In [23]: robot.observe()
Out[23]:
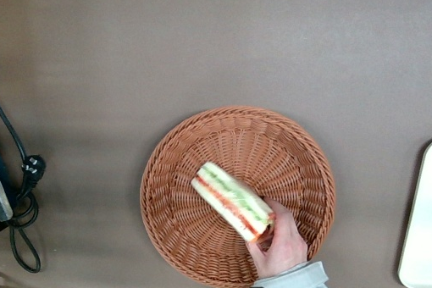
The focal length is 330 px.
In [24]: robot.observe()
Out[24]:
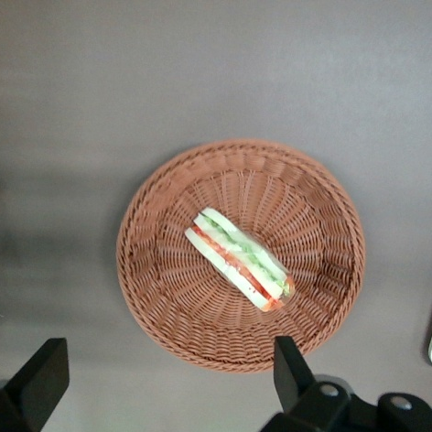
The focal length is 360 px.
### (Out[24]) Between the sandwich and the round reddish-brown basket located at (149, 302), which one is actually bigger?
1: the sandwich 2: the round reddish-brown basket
2: the round reddish-brown basket

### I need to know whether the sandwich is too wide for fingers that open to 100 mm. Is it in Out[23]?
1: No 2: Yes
1: No

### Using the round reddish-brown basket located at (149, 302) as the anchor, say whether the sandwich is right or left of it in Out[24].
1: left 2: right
2: right

